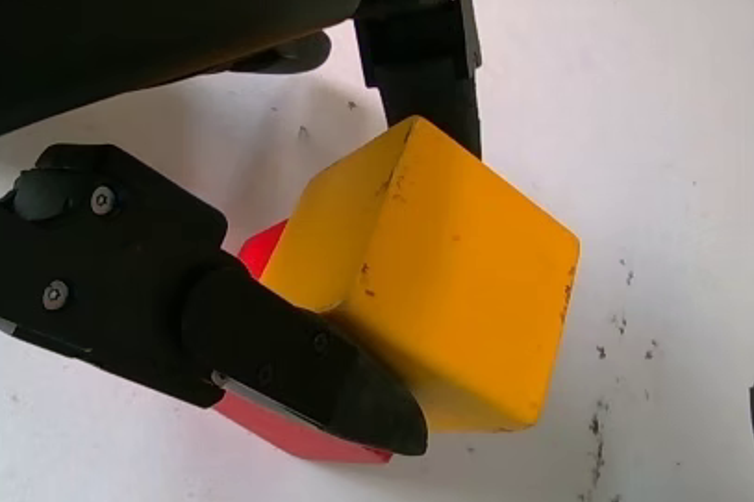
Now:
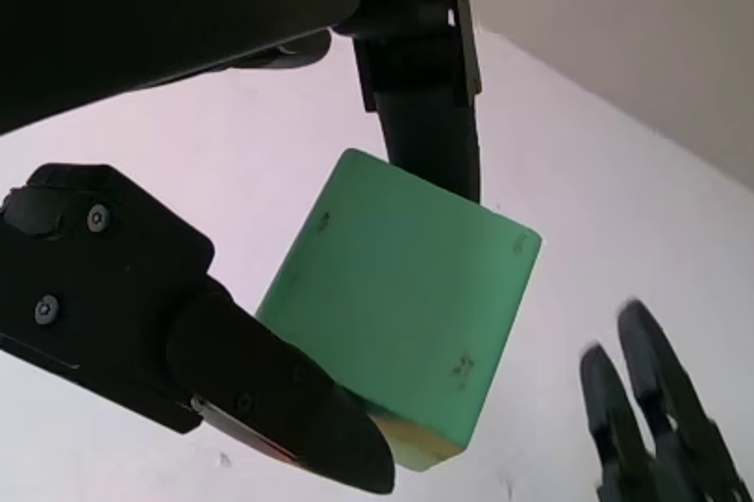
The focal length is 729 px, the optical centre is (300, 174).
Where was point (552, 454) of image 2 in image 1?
[674, 288]
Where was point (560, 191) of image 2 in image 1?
out of view
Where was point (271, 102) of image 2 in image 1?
out of view
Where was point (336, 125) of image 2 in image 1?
out of view
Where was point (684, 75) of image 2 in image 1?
out of view
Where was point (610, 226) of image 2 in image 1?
out of view
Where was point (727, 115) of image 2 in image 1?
out of view
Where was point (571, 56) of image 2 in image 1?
out of view
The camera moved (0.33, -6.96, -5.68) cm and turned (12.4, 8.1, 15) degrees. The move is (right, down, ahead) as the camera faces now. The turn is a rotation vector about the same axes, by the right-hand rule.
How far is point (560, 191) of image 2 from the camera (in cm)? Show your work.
In image 1: out of view, so can't triangulate
Depth by eye ≈ 54.8 cm
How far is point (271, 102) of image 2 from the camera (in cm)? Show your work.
In image 1: out of view, so can't triangulate
Depth by eye ≈ 44.7 cm
